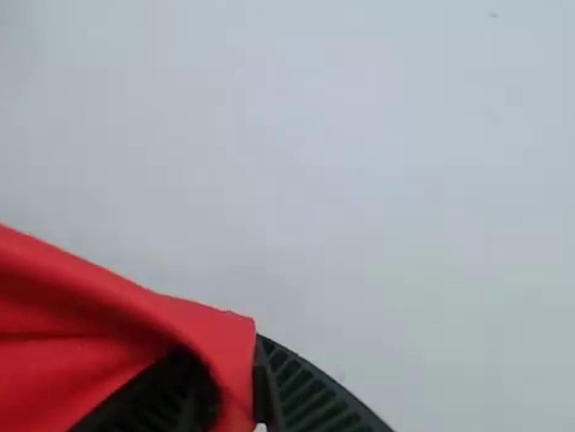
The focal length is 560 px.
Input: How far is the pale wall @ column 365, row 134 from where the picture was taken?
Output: The depth is 324 mm.
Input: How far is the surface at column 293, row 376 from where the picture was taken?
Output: The depth is 111 mm.
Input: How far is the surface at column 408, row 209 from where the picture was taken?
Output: The depth is 330 mm.
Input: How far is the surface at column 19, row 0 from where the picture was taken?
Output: The depth is 296 mm.
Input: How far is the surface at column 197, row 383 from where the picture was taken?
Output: The depth is 112 mm.
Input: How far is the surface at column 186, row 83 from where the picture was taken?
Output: The depth is 310 mm.
